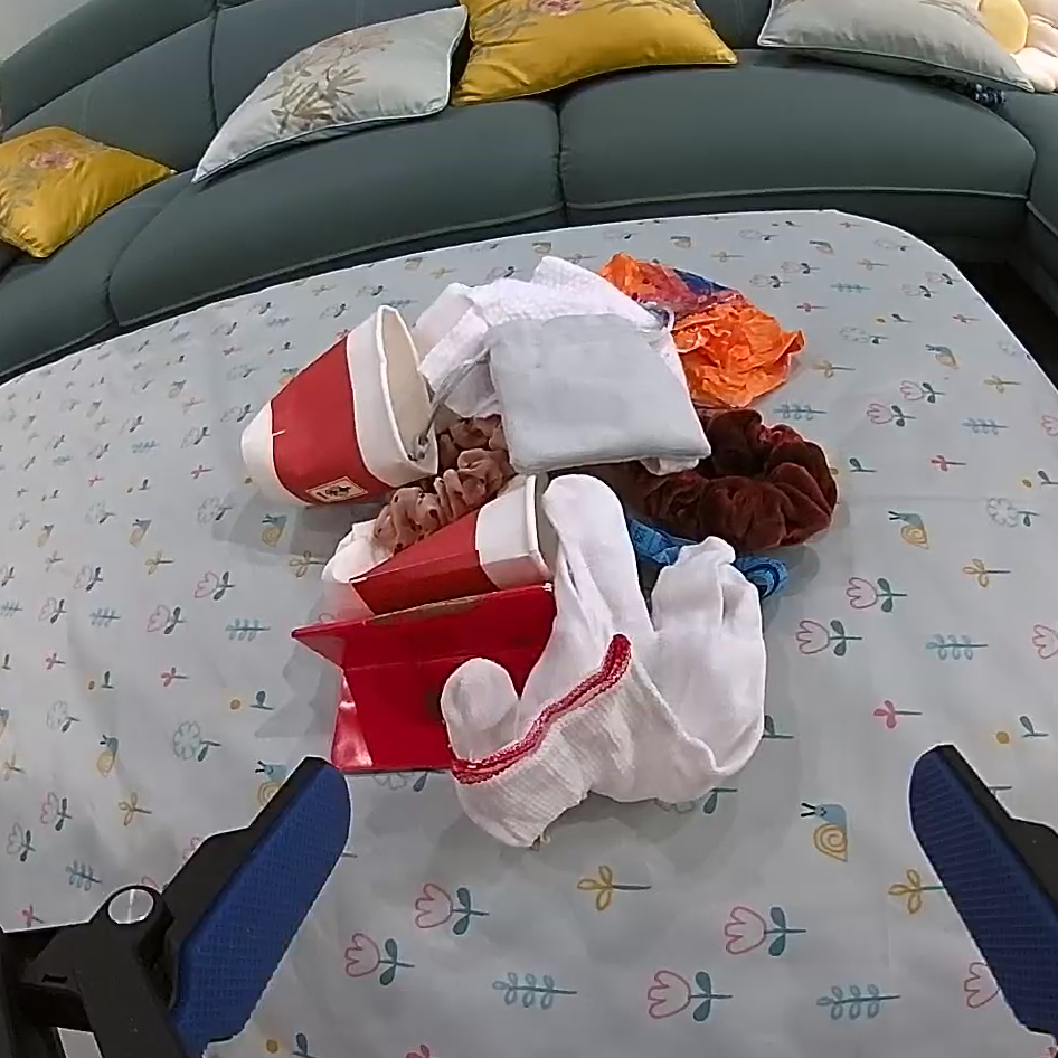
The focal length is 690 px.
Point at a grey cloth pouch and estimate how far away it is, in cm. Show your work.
Location: (587, 390)
Opposite edges: (498, 397), (686, 386)
Size in the image = sqrt((686 - 498)^2 + (397 - 386)^2) = 188 px
Real size: about 7.5 cm
Distance from the camera = focal length * real size / size in the image = 690 * 7.5 / 188 = 27.5 cm
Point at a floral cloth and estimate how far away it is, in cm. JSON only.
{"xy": [718, 1037], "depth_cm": 16.3}
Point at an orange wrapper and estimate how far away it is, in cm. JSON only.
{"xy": [736, 355], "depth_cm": 33.6}
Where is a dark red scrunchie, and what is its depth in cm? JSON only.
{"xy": [762, 491], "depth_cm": 25.6}
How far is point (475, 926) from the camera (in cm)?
18.9
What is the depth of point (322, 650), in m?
0.223
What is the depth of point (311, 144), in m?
0.820
